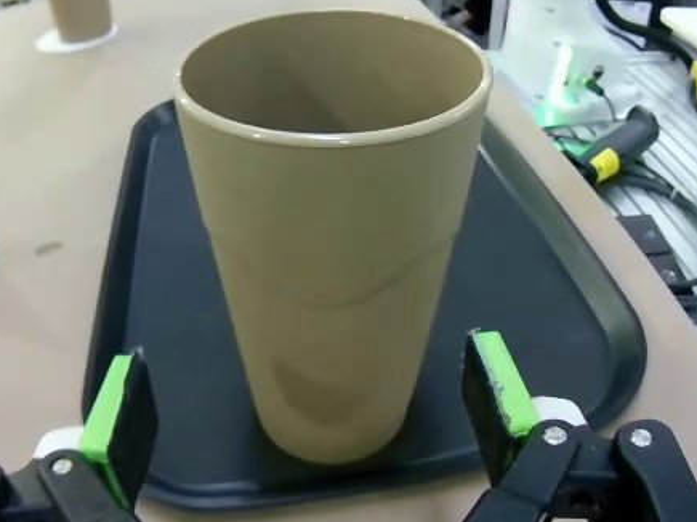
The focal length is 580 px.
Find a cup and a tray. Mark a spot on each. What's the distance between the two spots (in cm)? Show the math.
Cup: at (313, 87), depth: about 19.6 cm
Tray: at (526, 277), depth: about 30.0 cm
Gap across the image: about 15.0 cm
Depth gap = 30.0 - 19.6 = 10.4 cm
Straight-line distance = sqrt(gap across the image^2 + depth gap^2) = sqrt(15.0^2 + 10.4^2) = 18.3 cm
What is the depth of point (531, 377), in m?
0.246
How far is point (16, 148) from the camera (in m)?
0.444
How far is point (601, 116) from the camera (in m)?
0.660
